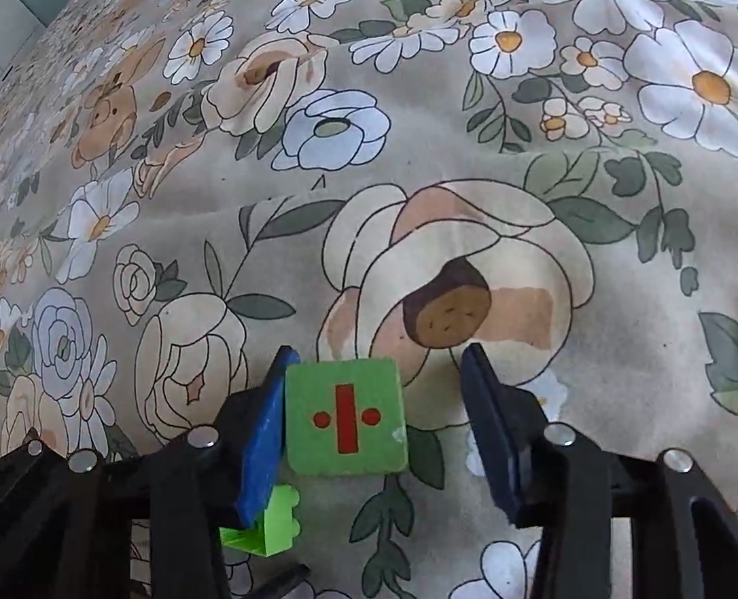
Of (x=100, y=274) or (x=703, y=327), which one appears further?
(x=100, y=274)

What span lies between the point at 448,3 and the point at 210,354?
0.20 metres

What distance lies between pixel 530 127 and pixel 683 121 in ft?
0.21

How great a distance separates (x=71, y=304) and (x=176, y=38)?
228mm

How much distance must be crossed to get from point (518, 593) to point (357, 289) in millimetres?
108

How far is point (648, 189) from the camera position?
0.369 ft

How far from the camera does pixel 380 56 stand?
6.64 inches

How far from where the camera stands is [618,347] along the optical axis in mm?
104

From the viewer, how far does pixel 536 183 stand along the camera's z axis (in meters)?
0.13

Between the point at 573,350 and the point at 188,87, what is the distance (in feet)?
0.85

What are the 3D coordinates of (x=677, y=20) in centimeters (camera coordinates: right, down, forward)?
(14.8, -12.8, 12.3)

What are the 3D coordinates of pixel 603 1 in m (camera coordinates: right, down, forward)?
(0.115, -0.142, 0.140)

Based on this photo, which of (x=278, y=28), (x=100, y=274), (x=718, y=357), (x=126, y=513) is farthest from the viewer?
(x=278, y=28)

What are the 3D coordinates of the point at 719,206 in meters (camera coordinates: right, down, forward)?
(0.119, -0.028, 0.101)

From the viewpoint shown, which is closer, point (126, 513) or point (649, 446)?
point (126, 513)

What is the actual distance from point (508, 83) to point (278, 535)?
17.9 centimetres

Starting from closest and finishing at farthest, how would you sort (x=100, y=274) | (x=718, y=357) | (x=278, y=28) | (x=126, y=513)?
(x=126, y=513) → (x=718, y=357) → (x=100, y=274) → (x=278, y=28)

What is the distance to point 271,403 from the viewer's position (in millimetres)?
95

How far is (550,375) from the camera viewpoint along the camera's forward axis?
0.11 meters

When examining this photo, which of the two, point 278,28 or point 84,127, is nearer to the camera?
point 278,28

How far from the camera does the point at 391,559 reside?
0.350 feet

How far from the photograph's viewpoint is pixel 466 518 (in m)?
0.10

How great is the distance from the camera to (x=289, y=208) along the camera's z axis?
14.5cm
